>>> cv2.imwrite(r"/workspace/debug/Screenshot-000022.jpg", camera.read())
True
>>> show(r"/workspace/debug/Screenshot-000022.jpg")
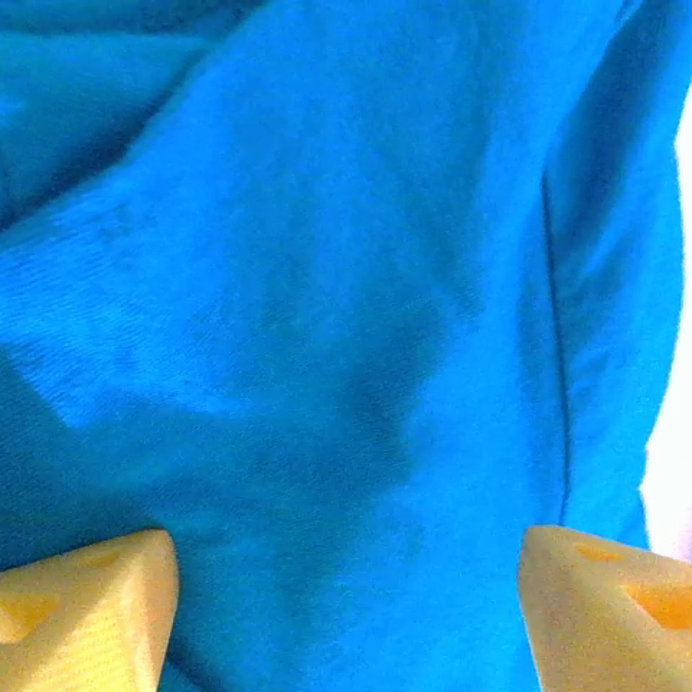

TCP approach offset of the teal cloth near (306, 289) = 19 millimetres
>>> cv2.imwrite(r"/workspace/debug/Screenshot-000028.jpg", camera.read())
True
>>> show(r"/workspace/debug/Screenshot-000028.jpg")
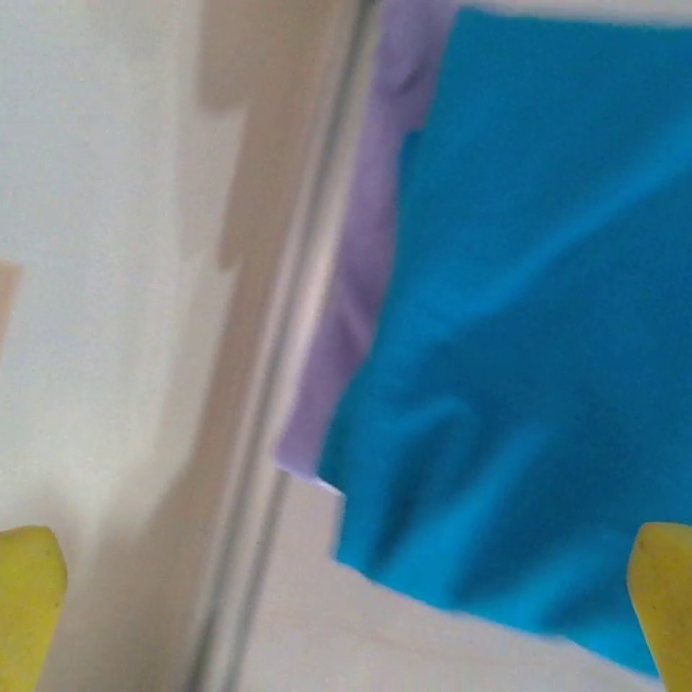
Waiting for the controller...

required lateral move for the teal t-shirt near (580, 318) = Right
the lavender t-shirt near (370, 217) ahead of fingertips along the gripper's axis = 160 millimetres
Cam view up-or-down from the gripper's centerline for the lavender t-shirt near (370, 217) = Up
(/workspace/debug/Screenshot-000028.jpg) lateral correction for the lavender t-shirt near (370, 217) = Right
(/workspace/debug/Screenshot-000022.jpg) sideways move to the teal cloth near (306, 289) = 6 millimetres left
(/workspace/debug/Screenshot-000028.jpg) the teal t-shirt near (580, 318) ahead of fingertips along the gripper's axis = 97 millimetres
